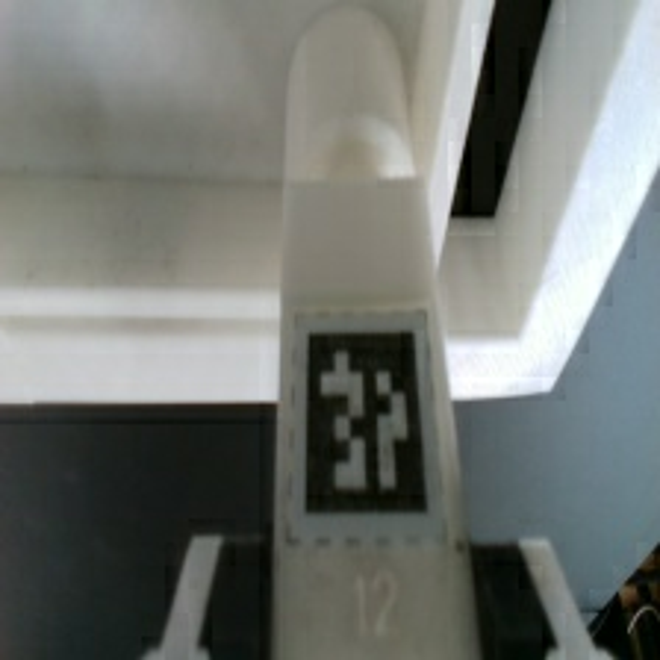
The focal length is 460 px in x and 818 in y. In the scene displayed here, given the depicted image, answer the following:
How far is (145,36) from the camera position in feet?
0.409

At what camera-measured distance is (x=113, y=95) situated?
0.132 metres

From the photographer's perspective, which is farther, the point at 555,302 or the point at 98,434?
the point at 98,434

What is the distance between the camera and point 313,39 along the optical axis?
0.402ft

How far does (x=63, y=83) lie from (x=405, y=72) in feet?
0.313

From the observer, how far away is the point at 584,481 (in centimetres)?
25.8

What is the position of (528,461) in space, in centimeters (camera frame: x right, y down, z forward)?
(10.2, 4.0, 24.5)

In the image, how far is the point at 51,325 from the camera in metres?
0.134

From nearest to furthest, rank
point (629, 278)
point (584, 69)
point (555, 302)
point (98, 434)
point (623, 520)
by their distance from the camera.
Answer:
point (584, 69), point (555, 302), point (629, 278), point (98, 434), point (623, 520)

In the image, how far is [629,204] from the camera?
0.121m

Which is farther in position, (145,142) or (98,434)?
(98,434)

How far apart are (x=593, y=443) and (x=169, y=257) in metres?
0.213

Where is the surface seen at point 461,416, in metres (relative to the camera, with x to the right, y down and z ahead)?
(0.060, 0.025, 0.222)

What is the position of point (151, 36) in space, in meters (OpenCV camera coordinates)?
(-0.049, -0.043, 0.125)

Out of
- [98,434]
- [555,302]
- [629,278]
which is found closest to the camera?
[555,302]

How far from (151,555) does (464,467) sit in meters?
0.182

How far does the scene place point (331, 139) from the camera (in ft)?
0.313

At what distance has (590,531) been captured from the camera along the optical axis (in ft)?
0.952

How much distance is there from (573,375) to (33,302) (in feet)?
0.681

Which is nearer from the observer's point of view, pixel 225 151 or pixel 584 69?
pixel 584 69

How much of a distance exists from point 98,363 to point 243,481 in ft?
0.361

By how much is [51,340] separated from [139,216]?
32 millimetres

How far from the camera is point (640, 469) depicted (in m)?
0.256
